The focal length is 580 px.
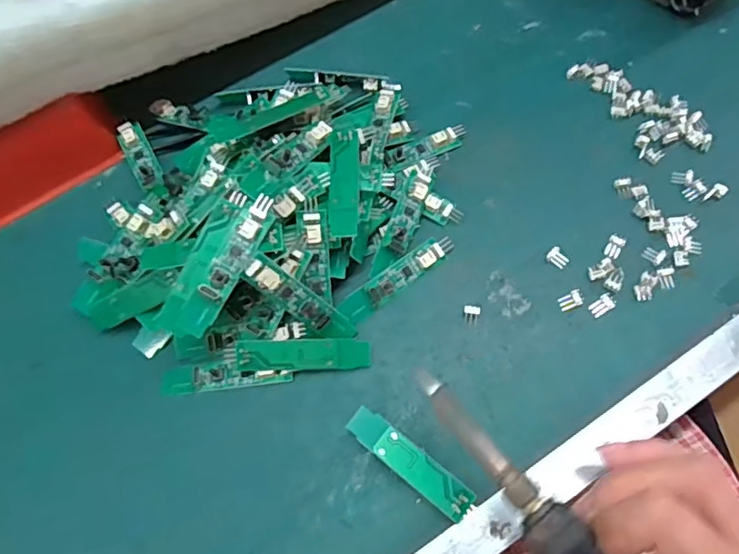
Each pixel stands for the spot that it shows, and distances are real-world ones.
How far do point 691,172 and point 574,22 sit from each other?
12.4 centimetres

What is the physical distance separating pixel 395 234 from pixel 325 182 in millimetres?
44

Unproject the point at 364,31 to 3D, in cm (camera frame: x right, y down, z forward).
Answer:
(-0.3, -15.5, 36.4)

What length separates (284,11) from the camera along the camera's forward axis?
13.29 inches

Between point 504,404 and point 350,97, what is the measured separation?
0.192 m

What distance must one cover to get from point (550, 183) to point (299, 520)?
0.697ft

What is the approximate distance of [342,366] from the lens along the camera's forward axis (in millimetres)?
277

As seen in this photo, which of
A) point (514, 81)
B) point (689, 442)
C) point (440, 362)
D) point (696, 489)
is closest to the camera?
point (696, 489)

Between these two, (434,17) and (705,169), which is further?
(434,17)

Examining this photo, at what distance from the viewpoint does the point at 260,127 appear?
0.988 feet

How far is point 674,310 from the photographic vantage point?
0.276 m

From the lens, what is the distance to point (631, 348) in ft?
0.885

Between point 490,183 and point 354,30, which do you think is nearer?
point 490,183

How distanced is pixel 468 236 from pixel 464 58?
4.83 inches

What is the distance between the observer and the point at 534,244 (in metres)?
0.296

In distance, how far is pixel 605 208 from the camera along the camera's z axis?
0.987 feet

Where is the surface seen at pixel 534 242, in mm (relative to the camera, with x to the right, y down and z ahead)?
(87, -18, 297)

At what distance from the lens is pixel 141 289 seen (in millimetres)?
277

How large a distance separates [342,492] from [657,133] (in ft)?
0.829

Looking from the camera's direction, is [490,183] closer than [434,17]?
Yes

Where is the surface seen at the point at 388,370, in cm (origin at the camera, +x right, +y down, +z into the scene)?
(0.9, 4.5, 27.7)

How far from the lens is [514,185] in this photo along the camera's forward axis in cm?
31.2

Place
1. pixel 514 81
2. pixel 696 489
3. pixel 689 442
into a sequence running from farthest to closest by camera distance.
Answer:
pixel 689 442, pixel 514 81, pixel 696 489
